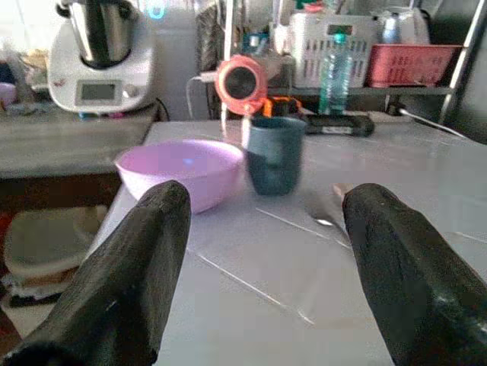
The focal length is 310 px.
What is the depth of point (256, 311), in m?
0.224
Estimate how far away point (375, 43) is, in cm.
86.5
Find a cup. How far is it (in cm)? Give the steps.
Position in the image: (275, 149)
Edges: (247, 153), (300, 159)
Apparent span = √((300 - 247)² + (159 - 153)²) = 53 px
Physical span ≈ 6.4 cm
Distance = focal length · physical span / apparent span = 310 · 6.4 / 53 = 37.4 cm
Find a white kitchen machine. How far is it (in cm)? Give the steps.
Position in the image: (102, 55)
Edges: (49, 56), (155, 56)
Apparent span = 155 - 49 = 106 px
Physical span ≈ 28.8 cm
Distance = focal length · physical span / apparent span = 310 · 28.8 / 106 = 84.2 cm
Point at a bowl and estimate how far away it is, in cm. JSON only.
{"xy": [205, 165], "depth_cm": 40.3}
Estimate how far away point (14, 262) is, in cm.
90.7
